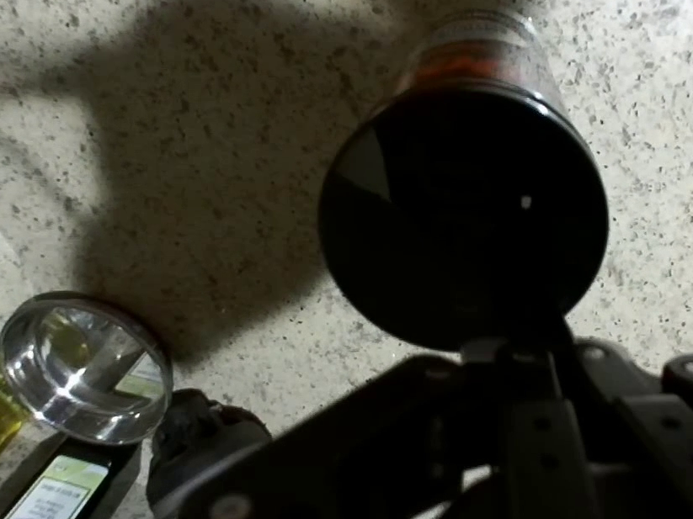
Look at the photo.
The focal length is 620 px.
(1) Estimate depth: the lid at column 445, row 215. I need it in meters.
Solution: Looks like 0.169m.
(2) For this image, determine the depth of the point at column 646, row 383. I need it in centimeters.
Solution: 11.5cm or so.
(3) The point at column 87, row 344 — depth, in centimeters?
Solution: The camera is 50.3cm from the point at column 87, row 344.
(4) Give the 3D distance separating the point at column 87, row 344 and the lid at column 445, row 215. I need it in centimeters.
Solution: Estimated: 41.1cm.
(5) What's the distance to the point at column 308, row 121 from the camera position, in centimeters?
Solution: Approximately 38.1cm.
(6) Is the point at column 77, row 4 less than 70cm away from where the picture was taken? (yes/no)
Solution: Yes
